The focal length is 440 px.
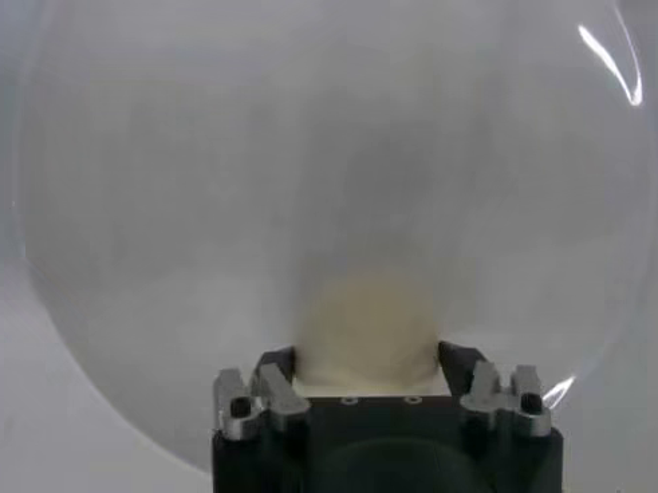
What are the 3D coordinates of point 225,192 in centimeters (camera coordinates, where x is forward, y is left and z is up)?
(21.8, 5.0, 2.6)

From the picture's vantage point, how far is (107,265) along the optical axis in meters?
0.208

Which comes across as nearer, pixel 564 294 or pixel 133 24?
pixel 133 24

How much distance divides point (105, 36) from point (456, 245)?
194 millimetres

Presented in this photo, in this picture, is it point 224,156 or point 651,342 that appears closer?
point 224,156

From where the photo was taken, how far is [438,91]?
0.228m

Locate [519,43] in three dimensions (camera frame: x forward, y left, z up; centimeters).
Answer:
(22.6, -10.0, 10.6)

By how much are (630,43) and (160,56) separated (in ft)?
0.829

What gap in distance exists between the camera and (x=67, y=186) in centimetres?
19.9

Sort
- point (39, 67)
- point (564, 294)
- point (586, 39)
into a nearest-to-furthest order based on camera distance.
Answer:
point (39, 67) → point (586, 39) → point (564, 294)

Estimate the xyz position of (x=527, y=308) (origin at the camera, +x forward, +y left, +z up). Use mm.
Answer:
(248, -114, -36)

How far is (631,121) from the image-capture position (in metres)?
0.229

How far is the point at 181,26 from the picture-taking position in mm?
203

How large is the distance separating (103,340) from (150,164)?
0.279 feet

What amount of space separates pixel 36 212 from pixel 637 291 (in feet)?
1.045

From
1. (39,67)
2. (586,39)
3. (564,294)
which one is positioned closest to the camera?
(39,67)

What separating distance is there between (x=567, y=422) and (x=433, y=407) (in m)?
0.159

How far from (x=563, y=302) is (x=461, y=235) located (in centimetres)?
7.4

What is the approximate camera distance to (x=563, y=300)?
0.248m

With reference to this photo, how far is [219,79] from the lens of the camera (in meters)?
0.212

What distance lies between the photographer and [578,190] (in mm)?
240

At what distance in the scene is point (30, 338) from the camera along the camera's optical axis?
21.9cm

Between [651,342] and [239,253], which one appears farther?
[651,342]
